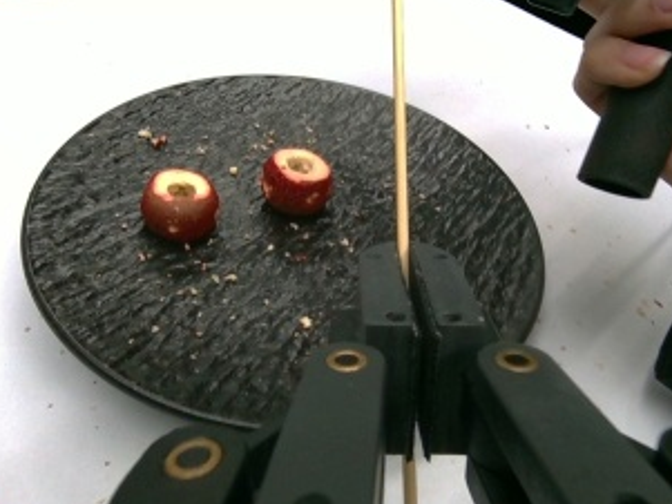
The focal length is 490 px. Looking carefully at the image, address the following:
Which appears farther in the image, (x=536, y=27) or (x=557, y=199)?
(x=536, y=27)

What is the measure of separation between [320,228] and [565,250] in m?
0.128

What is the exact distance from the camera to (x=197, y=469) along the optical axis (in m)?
0.056

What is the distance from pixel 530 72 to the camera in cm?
39.1

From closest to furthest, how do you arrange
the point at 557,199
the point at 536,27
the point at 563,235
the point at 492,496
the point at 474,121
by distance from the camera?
the point at 492,496 → the point at 563,235 → the point at 557,199 → the point at 474,121 → the point at 536,27

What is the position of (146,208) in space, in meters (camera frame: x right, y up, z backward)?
(-0.073, 0.017, -0.189)

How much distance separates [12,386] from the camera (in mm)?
158

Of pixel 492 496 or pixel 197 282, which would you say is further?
pixel 197 282

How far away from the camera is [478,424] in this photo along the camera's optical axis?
72 mm

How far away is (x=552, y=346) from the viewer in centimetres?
19.9

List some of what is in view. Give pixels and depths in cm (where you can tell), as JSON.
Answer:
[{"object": "thin wooden skewer", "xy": [398, 132]}, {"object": "round black plate", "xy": [114, 313], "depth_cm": 16.1}]

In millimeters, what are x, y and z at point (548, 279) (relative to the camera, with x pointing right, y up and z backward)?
(101, -13, -227)

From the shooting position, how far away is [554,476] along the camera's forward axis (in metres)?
0.049

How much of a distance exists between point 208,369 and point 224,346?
1.2 cm

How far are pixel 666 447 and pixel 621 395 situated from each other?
6.08 inches

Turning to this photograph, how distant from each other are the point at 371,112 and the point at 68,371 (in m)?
0.195

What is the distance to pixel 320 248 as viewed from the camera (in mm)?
208

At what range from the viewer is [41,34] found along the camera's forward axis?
12.41 inches
